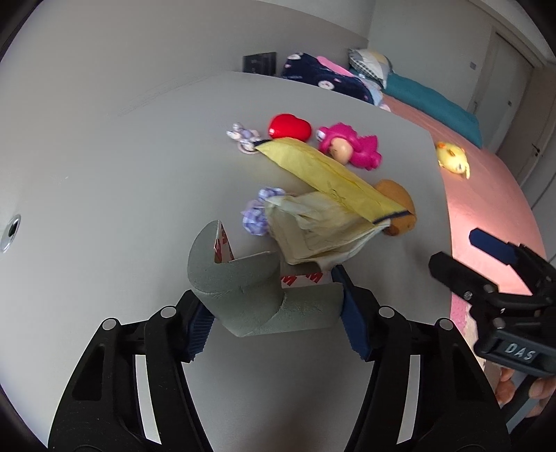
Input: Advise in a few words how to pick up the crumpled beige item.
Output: Lift the yellow piece off first, then pinch gently.
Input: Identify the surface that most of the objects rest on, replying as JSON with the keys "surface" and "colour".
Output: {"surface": "table", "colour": "grey"}
Input: What's the as-the-crow-flies distance from the point near x=329, y=174 to point x=430, y=76? Reply in plain English.
Output: The straight-line distance between the point near x=329, y=174 and point x=430, y=76 is 306.0 cm.
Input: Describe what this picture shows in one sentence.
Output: Black gripper fingers reach toward a pale green object beside a cluster of small colourful items, including a long yellow piece, a crumpled beige piece, a shiny red object and a bright pink one.
